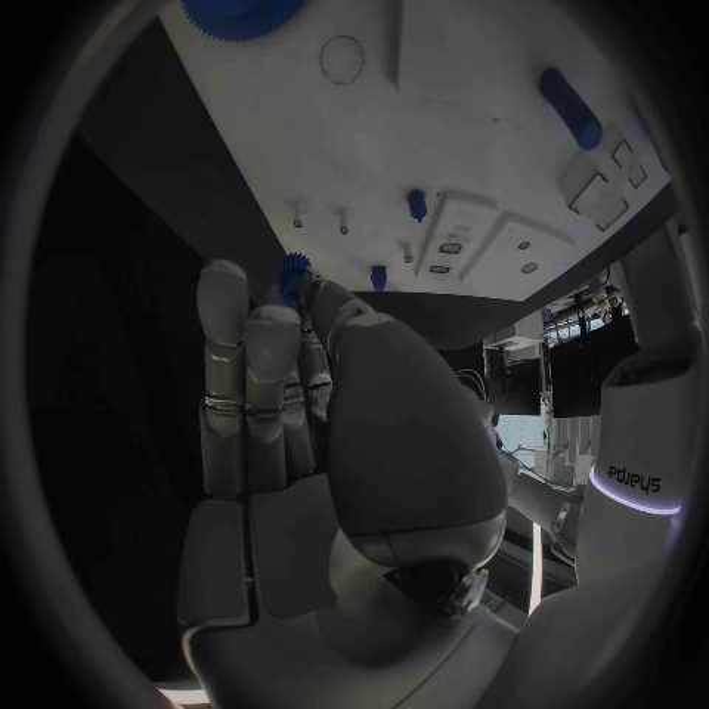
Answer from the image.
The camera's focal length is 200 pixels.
| farther of the spot at pixel column 248, row 272 and the spot at pixel column 482, row 197 | The spot at pixel column 248, row 272. |
| sensor-to-spot at pixel column 403, row 306 distance | 353mm. |
| the spot at pixel column 302, row 237-the spot at pixel column 520, row 380 closer to camera | The spot at pixel column 302, row 237. |
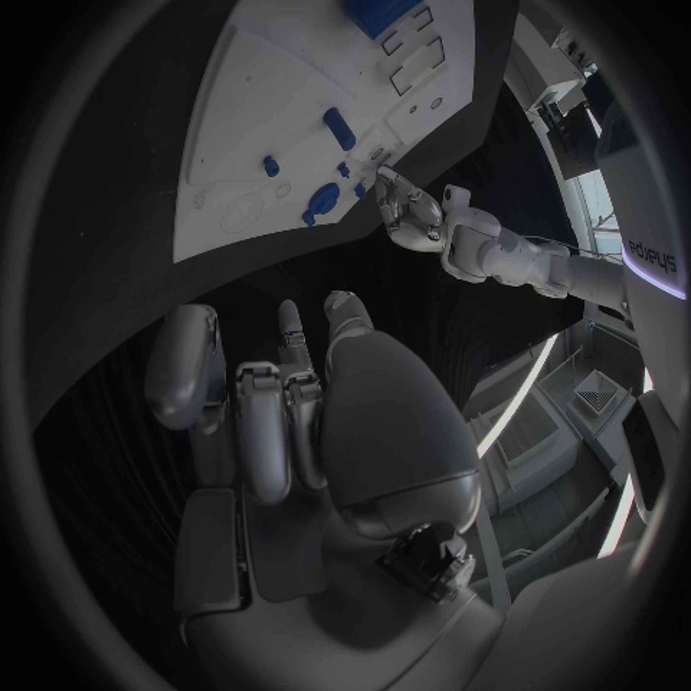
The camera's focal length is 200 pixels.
| farther of the spot at pixel column 346, row 163 and the spot at pixel column 353, row 219 | The spot at pixel column 353, row 219. |
| sensor-to-spot at pixel column 208, row 206 distance | 159mm. |
| the spot at pixel column 271, row 252-the spot at pixel column 334, row 200 closer to camera | The spot at pixel column 334, row 200. |
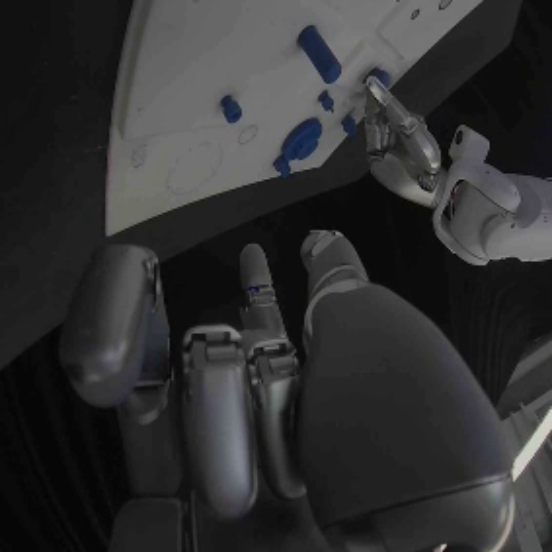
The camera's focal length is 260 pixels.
| farther of the spot at pixel column 465, row 49 and the spot at pixel column 164, row 194 | The spot at pixel column 465, row 49. |
| sensor-to-spot at pixel column 238, row 141 distance | 265mm. |
| the spot at pixel column 196, row 88-the spot at pixel column 467, row 49 closer to camera | The spot at pixel column 196, row 88. |
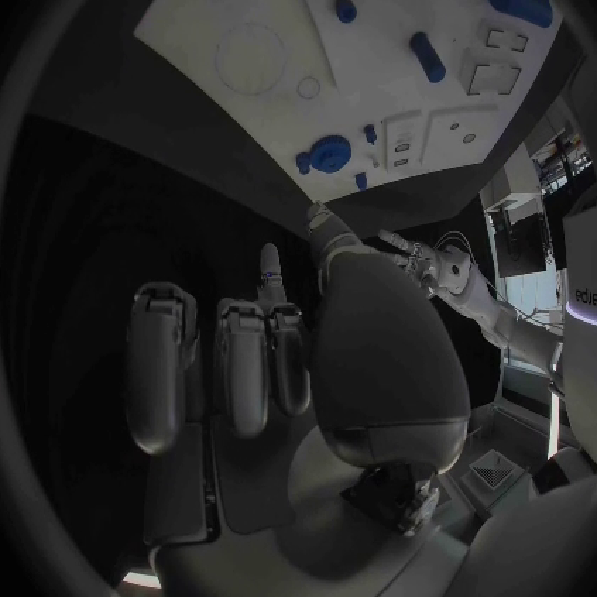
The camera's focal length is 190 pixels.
| farther of the spot at pixel column 294, row 154 and the spot at pixel column 384, row 79 | The spot at pixel column 294, row 154. |
| sensor-to-spot at pixel column 275, row 140 distance | 208mm. |
| the spot at pixel column 232, row 96-the spot at pixel column 199, row 130 closer to camera | The spot at pixel column 232, row 96. |
